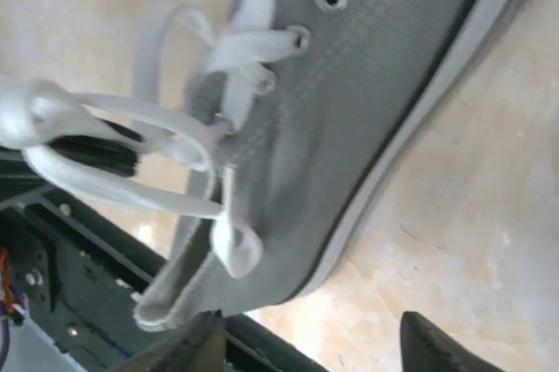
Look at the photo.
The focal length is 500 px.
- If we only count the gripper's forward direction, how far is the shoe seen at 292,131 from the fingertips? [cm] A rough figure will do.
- 6 cm
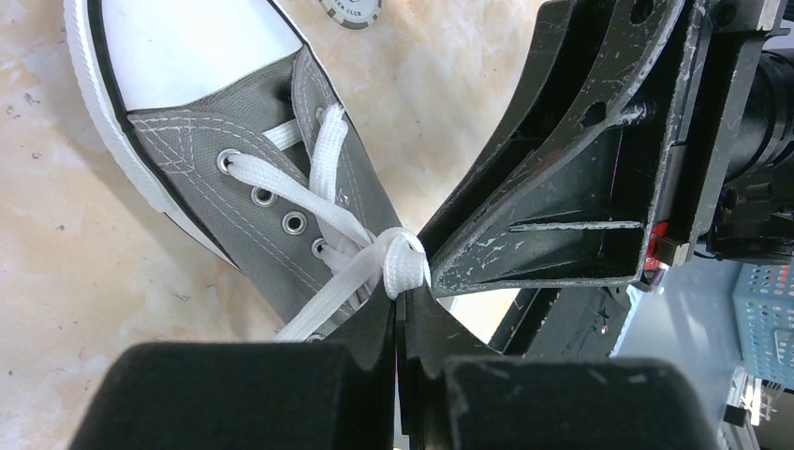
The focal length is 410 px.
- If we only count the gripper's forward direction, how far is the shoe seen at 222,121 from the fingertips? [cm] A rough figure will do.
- 3 cm
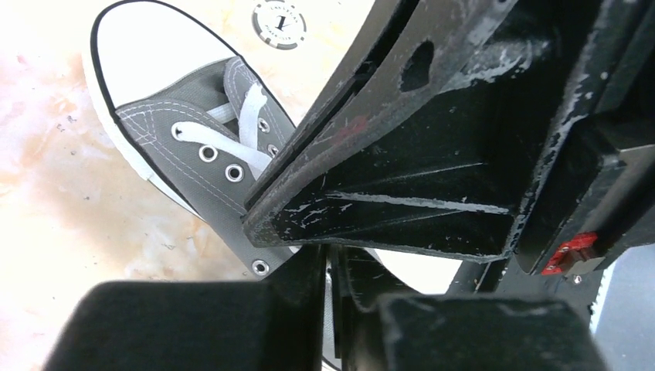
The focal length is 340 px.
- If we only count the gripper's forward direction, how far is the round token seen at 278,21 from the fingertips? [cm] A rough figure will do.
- 17 cm
